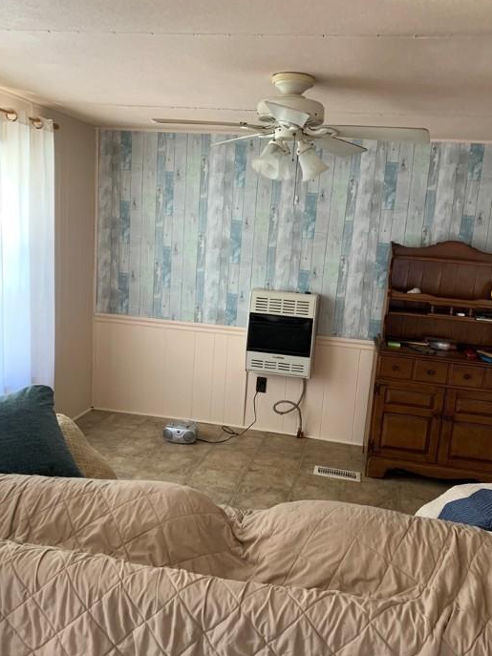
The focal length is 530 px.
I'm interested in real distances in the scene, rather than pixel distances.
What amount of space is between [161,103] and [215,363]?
2.04 metres

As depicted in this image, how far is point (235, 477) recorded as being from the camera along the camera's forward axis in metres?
3.53

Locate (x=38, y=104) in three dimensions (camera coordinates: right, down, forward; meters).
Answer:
(-1.36, -1.46, 3.48)

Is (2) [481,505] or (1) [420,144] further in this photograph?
(1) [420,144]

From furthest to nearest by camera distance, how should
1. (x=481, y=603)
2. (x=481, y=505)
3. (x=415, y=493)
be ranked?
(x=415, y=493)
(x=481, y=505)
(x=481, y=603)

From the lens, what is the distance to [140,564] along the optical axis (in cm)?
122

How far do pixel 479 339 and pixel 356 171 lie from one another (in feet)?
4.98

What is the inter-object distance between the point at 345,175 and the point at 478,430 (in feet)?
6.63

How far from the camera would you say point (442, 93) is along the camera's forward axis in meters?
2.48

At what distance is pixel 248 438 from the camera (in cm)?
419

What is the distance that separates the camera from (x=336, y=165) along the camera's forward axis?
12.8 feet

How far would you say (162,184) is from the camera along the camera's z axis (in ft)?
13.8

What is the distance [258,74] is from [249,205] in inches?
68.8

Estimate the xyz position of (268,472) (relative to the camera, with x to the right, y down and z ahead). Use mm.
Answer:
(158, 991, 3643)

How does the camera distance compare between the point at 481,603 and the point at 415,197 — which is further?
the point at 415,197

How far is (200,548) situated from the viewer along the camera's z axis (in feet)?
4.32

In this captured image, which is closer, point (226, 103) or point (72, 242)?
point (226, 103)

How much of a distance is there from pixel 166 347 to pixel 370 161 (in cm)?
217

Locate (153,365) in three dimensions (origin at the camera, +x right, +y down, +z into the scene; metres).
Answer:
(-0.78, 0.31, 4.50)

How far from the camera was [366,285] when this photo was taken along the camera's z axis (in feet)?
13.1

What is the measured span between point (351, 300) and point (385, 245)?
18.9 inches

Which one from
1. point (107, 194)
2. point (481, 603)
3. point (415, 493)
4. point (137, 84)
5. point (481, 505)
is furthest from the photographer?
point (107, 194)

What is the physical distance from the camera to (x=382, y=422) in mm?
3570
